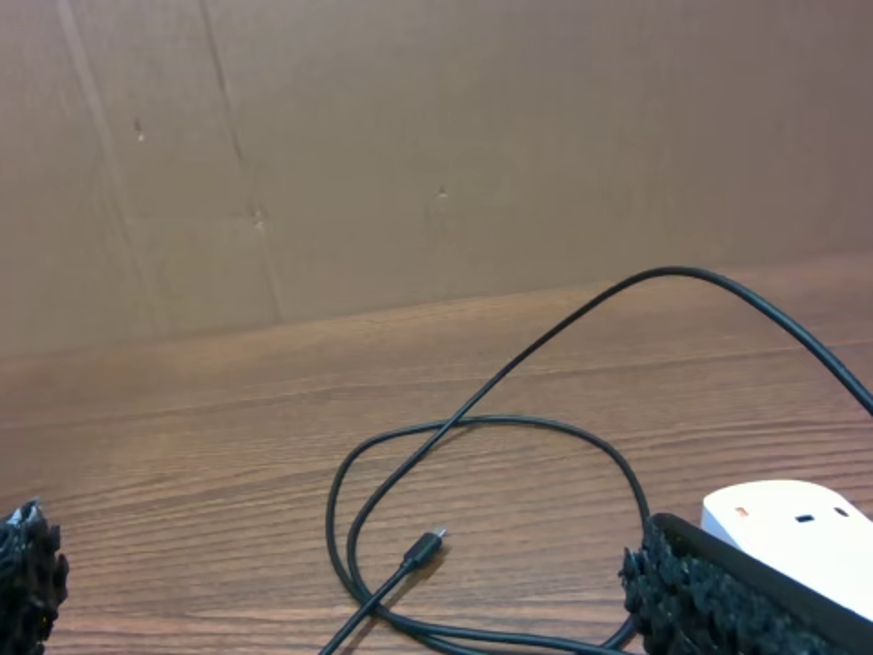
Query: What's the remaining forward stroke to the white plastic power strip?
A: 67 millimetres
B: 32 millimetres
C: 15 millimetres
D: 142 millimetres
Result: D
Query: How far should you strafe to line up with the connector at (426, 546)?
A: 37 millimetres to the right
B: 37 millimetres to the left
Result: A
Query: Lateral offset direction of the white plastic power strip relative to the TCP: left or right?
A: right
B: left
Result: A
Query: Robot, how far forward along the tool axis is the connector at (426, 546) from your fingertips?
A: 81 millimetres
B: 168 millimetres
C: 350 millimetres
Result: B
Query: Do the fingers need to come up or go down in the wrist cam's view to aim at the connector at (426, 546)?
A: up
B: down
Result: B
